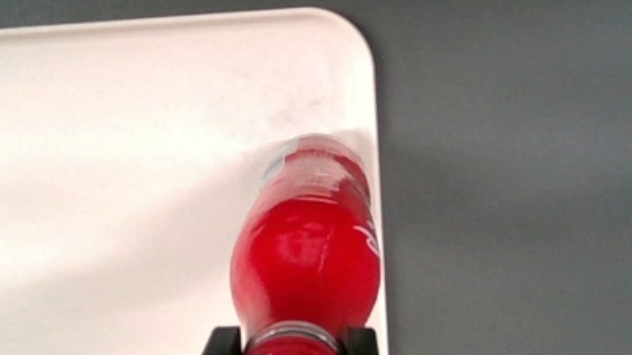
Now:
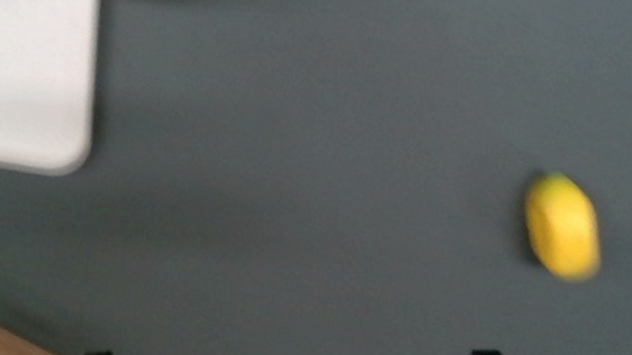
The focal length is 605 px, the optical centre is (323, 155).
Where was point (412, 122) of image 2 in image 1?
out of view
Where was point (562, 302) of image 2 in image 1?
out of view
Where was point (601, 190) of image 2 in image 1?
out of view
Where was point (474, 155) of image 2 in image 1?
out of view
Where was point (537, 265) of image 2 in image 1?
out of view
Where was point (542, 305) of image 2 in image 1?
out of view
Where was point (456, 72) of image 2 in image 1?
out of view
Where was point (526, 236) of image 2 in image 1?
out of view
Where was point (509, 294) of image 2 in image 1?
out of view
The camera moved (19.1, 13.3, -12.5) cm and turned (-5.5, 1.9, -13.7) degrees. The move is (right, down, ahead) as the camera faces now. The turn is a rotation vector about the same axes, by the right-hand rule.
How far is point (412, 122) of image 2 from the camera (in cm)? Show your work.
In image 1: out of view, so can't triangulate
Estimated depth ≈ 50.3 cm
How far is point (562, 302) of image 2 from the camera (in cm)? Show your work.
In image 1: out of view, so can't triangulate
Estimated depth ≈ 55.1 cm
